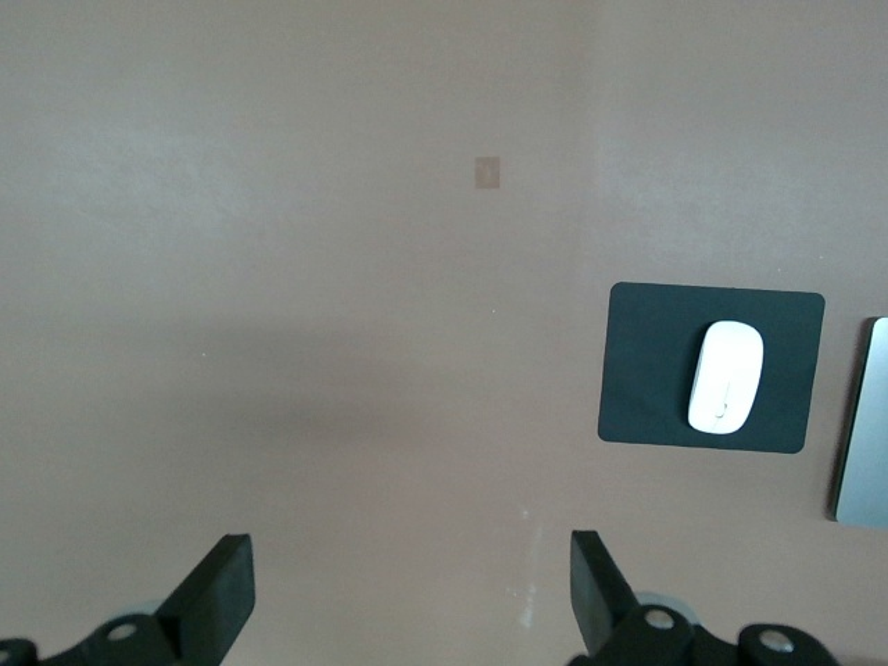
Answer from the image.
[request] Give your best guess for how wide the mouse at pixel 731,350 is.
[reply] 6.0cm
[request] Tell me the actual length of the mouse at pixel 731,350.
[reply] 11.2cm
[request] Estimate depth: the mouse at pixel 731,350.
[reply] 51.9cm
